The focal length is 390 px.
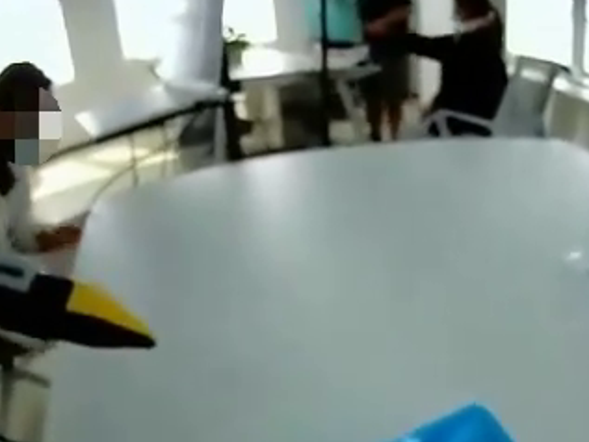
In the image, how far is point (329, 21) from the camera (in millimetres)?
1729

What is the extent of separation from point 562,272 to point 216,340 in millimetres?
400

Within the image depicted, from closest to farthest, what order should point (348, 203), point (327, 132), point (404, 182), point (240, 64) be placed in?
point (348, 203) < point (404, 182) < point (327, 132) < point (240, 64)

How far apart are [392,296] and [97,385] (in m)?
0.282

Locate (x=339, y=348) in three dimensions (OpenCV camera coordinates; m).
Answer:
(0.038, 0.104, 0.312)

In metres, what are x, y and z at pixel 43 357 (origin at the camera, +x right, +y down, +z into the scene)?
(-0.817, 0.408, 1.037)

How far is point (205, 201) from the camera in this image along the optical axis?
57.4cm

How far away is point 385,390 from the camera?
27.0 centimetres

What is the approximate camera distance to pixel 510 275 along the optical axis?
15.38 inches

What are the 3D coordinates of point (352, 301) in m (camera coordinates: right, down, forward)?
(0.055, 0.075, 0.363)

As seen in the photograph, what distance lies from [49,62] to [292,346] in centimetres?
421.2

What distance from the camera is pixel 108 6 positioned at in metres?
3.236

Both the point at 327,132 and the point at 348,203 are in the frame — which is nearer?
the point at 348,203

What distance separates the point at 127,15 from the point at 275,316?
13.302ft

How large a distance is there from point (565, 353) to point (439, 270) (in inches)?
6.39

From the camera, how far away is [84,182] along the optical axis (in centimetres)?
285.2

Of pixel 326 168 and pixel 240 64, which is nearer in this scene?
pixel 326 168

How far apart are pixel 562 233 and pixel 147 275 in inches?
21.68

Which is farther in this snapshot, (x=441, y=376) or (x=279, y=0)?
(x=279, y=0)

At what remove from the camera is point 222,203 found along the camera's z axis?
22.29 inches

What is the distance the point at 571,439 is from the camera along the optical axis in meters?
0.210

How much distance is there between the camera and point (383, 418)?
248 millimetres

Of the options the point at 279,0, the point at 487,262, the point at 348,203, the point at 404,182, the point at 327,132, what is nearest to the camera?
the point at 487,262
